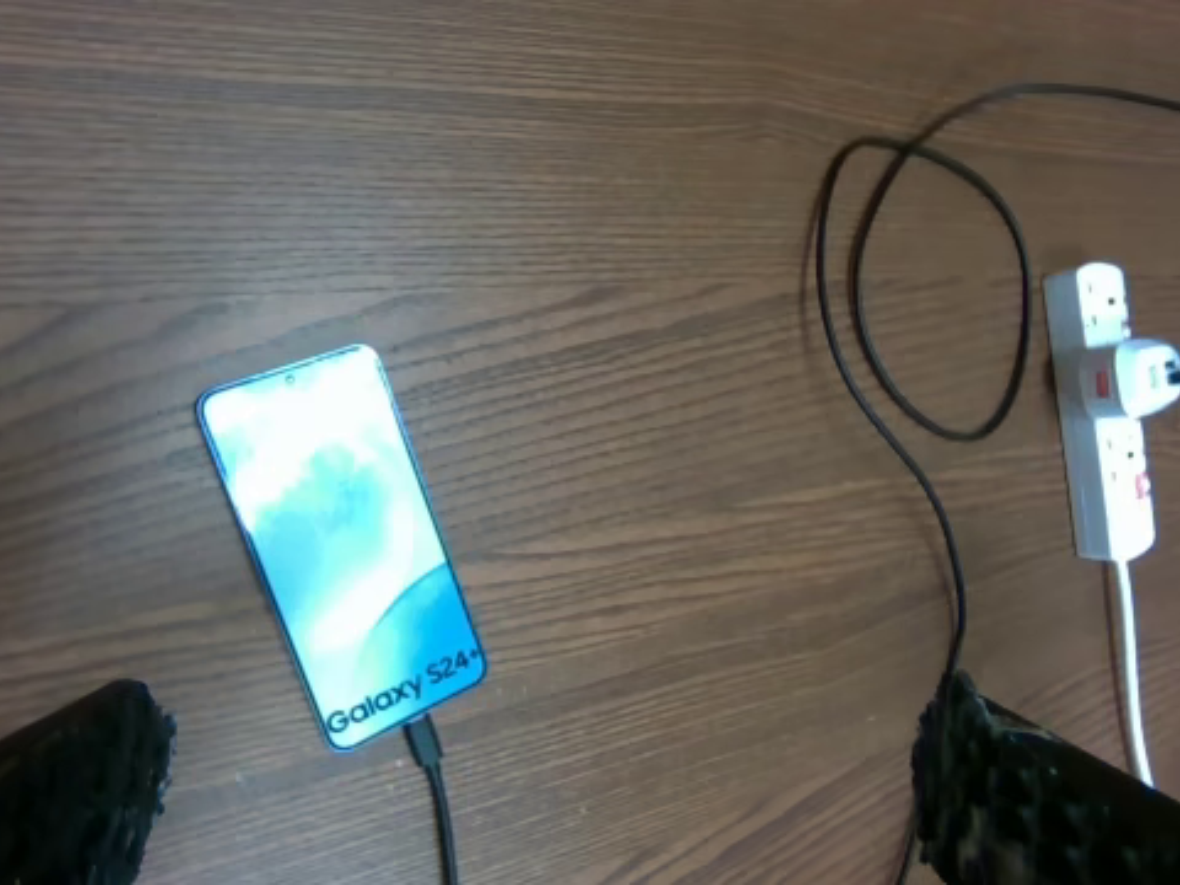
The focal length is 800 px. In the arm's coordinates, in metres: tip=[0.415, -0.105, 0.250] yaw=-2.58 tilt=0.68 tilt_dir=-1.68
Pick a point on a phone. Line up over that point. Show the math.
Phone: at (313, 453)
Spot straight below the gripper: (267, 560)
Error right in the picture ≈ 0.017 m
Error up in the picture ≈ 0.044 m
Picture right, in the arm's axes = (cos(yaw), sin(yaw)) = (cos(-2.58), sin(-2.58)) = (-0.846, -0.533)
Picture up, in the arm's axes = (-sin(yaw), cos(yaw)) = (0.533, -0.846)
Move = error right × picture right + error up × picture up = 0.017 × (-0.846, -0.533) + 0.044 × (0.533, -0.846) = (0.009, -0.046) m
Goal = tip + move = (0.415, -0.105) + (0.009, -0.046) = (0.424, -0.151) m
Distance to move = √(0.009² + (-0.046)²) = 0.047 m
Lined up before moving (within 0.02 m)? 0.047 ≥ 0.02, so no
